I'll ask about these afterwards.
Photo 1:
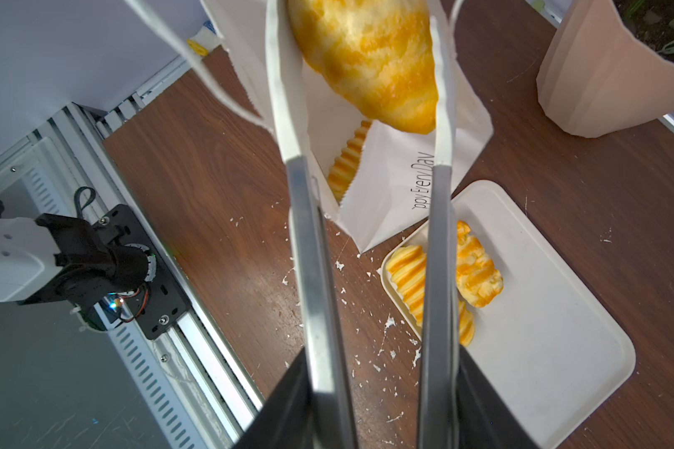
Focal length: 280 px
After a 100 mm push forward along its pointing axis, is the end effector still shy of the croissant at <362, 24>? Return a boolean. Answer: False
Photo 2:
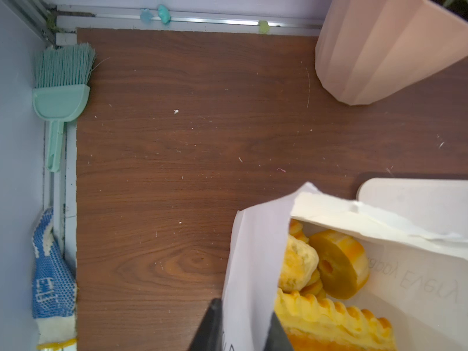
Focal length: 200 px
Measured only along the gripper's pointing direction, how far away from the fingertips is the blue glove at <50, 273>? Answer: 153 mm
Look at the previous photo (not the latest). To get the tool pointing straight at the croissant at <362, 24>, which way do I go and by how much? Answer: 8 mm left, then 97 mm up
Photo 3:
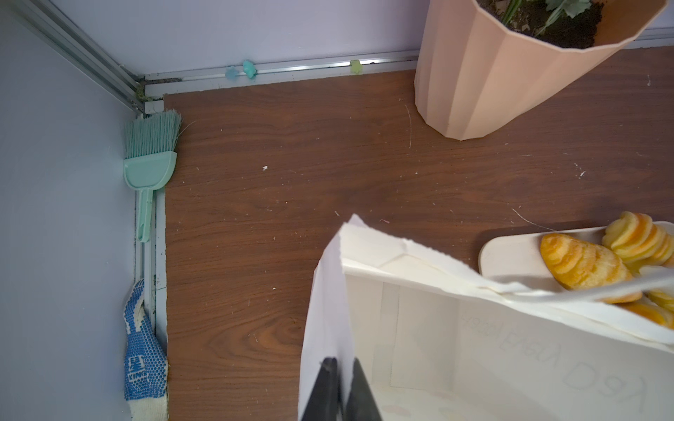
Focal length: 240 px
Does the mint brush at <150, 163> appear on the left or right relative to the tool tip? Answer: Left
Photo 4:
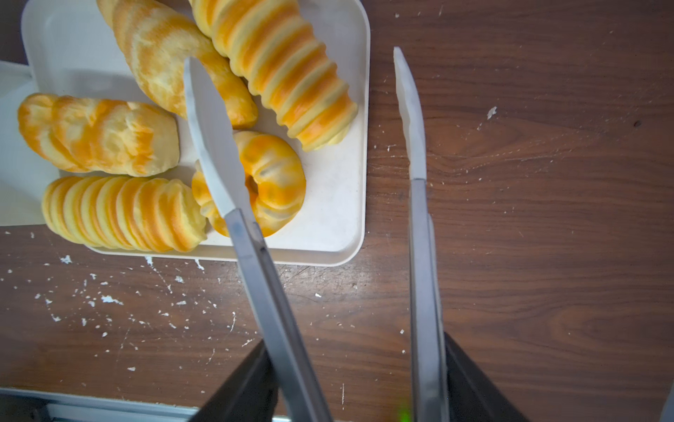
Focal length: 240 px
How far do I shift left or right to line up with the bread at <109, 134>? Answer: 209 mm left
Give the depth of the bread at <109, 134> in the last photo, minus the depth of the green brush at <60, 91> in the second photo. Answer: -128 mm
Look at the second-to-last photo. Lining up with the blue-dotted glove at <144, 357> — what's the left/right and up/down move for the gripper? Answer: 283 mm left, then 232 mm down
